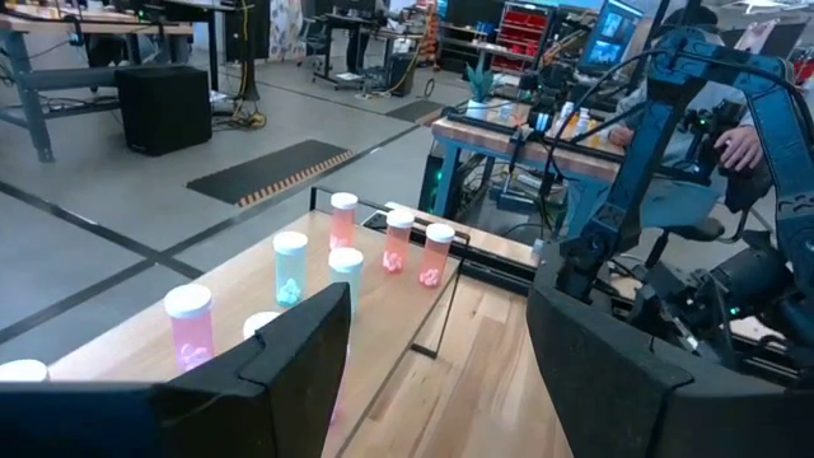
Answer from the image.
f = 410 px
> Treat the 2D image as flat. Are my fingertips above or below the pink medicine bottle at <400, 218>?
below
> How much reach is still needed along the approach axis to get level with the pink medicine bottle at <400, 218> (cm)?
about 29.2 cm
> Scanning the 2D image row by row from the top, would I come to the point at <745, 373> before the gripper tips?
no
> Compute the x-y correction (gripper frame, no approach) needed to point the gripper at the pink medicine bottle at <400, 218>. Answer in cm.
left by 2.1 cm; down by 7.1 cm
